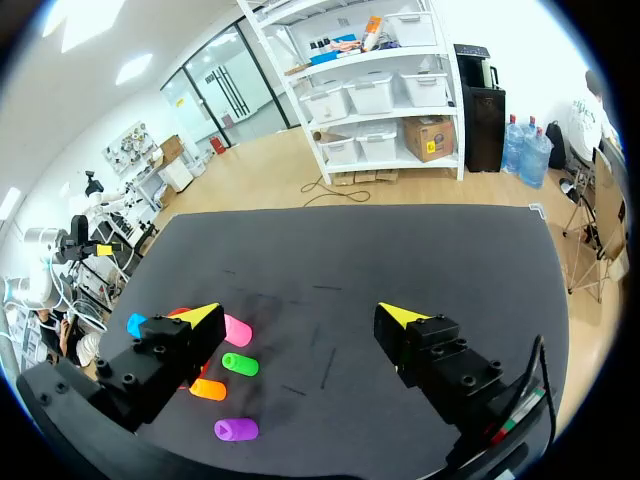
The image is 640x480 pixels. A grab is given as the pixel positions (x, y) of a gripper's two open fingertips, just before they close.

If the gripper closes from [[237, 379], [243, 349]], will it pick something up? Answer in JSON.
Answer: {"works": true}

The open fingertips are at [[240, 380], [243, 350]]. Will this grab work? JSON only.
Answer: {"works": true}

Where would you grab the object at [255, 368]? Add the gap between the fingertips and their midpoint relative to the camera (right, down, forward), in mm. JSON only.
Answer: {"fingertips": [[239, 380], [247, 350]], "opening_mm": 48, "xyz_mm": [-90, 186, 247]}

